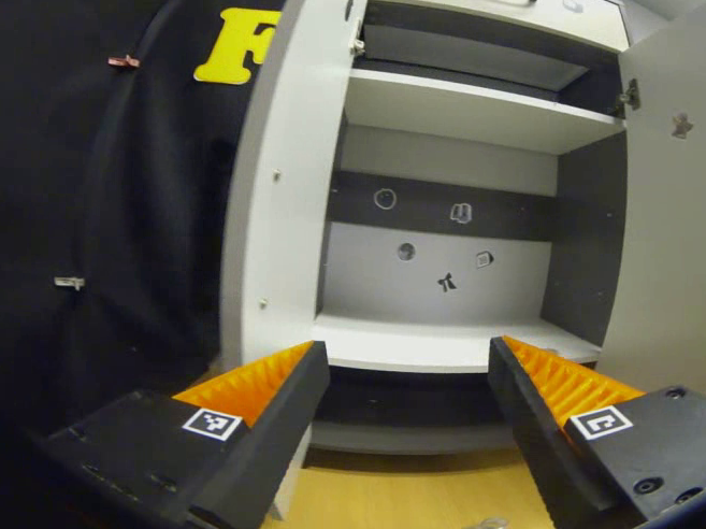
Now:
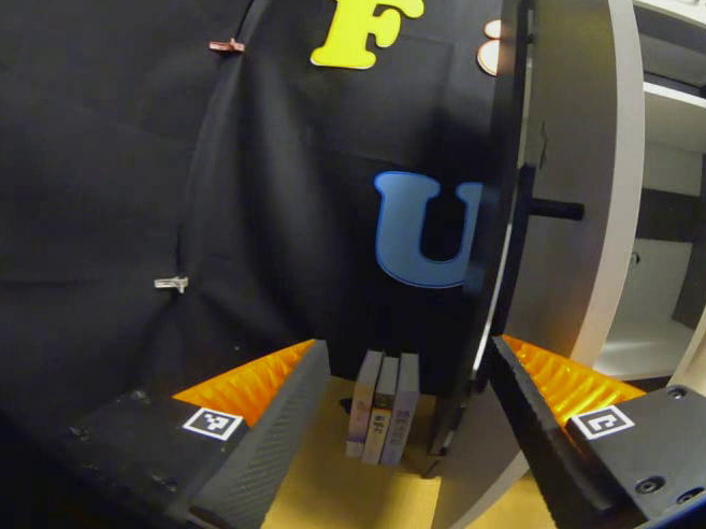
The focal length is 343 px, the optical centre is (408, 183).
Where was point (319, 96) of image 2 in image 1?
[199, 110]
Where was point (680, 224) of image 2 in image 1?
[536, 223]
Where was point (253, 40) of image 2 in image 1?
[147, 56]
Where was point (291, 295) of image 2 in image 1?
[170, 296]
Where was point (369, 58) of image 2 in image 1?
[244, 74]
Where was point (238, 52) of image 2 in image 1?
[132, 67]
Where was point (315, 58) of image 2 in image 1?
[198, 74]
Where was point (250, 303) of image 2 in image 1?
[137, 303]
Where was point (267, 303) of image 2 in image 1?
[151, 303]
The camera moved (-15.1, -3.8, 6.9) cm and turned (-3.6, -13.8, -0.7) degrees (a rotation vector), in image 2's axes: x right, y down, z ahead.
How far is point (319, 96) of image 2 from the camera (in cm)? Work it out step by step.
Same point in image 1: (199, 110)
Lens distortion: too large to triangulate
Estimated depth ≈ 89.7 cm
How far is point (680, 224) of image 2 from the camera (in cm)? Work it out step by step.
Same point in image 1: (536, 223)
Lens distortion: too large to triangulate
Estimated depth ≈ 58.3 cm
